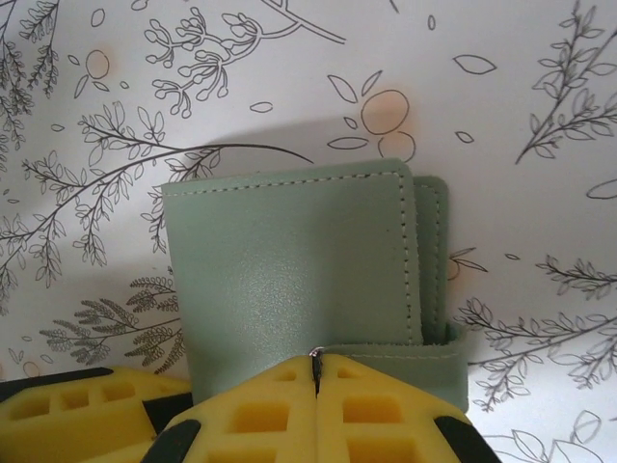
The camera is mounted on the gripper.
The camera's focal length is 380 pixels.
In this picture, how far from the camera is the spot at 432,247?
10.0 centimeters
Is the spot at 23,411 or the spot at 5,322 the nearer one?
the spot at 23,411
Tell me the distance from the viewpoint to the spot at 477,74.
9.3 centimeters
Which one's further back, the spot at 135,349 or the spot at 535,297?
the spot at 135,349
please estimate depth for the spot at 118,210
13.1 centimeters
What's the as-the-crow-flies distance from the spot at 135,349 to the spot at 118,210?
5.3 centimeters
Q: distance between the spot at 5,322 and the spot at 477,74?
20.0 centimeters
